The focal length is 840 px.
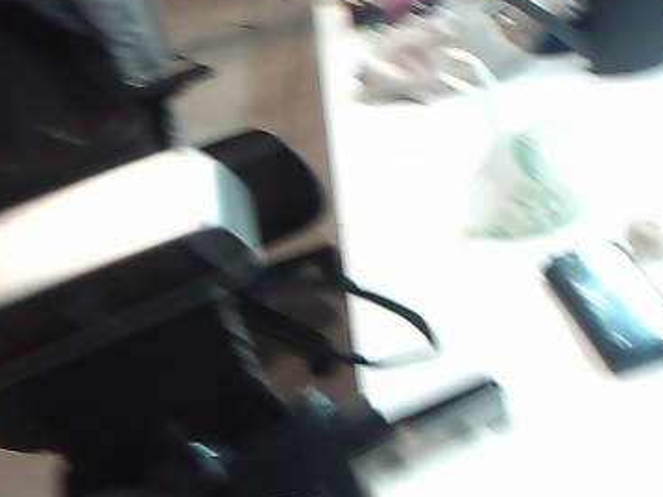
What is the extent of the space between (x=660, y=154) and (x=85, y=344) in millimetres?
946

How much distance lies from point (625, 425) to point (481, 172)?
0.355m

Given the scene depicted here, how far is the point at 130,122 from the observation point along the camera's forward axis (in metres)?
1.625

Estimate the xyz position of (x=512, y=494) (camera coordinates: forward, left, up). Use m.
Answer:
(0.670, -0.143, -0.194)

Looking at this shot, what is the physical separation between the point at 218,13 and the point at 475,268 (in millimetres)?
4094

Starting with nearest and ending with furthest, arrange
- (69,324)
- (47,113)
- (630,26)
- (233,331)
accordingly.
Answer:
(69,324) < (233,331) < (630,26) < (47,113)

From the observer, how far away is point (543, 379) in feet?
2.494

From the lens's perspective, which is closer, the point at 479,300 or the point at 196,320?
the point at 196,320

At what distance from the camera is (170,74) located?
2.084 metres

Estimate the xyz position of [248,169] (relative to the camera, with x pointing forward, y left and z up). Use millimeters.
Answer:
(1728, 170, 164)

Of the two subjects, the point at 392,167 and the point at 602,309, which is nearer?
the point at 602,309

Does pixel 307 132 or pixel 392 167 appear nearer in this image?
pixel 392 167

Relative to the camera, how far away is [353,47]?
63.12 inches

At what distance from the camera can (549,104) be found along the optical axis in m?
1.200

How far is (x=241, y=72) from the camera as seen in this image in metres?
3.852

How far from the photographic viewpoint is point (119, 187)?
0.647 feet

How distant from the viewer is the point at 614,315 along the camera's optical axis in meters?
0.773

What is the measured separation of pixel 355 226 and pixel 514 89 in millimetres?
390

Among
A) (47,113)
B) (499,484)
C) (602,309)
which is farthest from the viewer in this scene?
(47,113)

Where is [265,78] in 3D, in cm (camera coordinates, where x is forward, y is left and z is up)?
(371.0, 29.5, 75.4)

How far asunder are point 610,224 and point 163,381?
31.00 inches

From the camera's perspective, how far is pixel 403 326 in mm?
876

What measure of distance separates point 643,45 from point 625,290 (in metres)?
0.535
